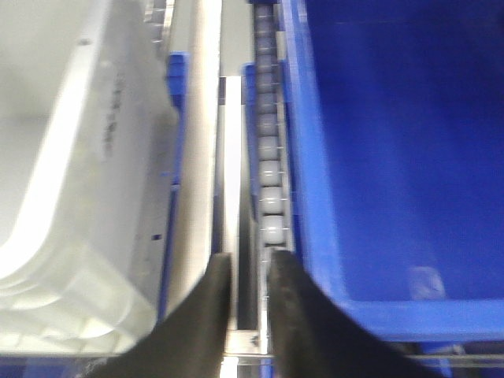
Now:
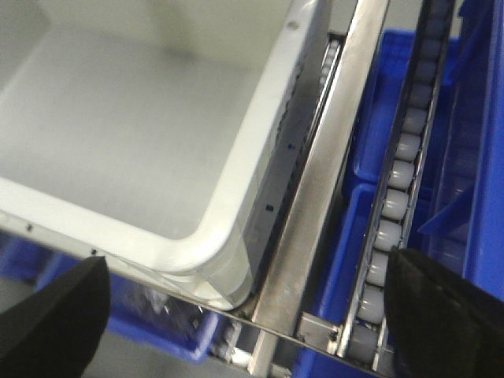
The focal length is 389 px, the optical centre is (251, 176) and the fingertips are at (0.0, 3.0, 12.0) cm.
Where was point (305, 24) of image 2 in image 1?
[96, 37]
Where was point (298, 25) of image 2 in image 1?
[91, 42]
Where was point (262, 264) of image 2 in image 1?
[161, 292]
